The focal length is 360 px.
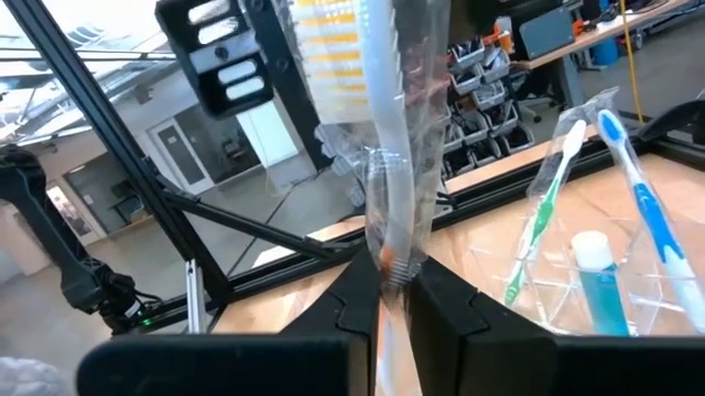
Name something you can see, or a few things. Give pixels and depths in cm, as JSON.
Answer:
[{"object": "white-and-orange handle", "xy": [396, 177], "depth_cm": 8.6}, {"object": "green-and-white toothbrush", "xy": [542, 215], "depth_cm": 30.8}, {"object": "small teal-blue tube", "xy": [600, 288], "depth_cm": 25.2}]

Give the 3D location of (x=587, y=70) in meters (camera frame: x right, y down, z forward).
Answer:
(2.404, -1.330, 3.619)

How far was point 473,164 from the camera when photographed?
83.92 inches

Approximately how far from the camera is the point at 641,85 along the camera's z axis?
2680mm

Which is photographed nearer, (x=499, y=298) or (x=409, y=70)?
(x=409, y=70)

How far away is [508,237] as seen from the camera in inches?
18.35

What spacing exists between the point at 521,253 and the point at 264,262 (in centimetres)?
53.4

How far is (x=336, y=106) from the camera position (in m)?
0.09

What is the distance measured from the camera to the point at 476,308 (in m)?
0.07

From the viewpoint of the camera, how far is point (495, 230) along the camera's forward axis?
1.615ft

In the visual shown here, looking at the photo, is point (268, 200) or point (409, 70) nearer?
point (409, 70)

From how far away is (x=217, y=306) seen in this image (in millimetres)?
646

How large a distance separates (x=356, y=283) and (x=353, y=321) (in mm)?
17

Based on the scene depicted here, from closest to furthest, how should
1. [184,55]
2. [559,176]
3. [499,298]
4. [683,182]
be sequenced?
[184,55], [559,176], [499,298], [683,182]

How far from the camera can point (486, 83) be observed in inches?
76.67

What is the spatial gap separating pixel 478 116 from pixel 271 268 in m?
1.77

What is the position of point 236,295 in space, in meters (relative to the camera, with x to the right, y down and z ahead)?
(-0.215, 0.174, 0.649)

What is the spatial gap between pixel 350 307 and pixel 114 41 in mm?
4733
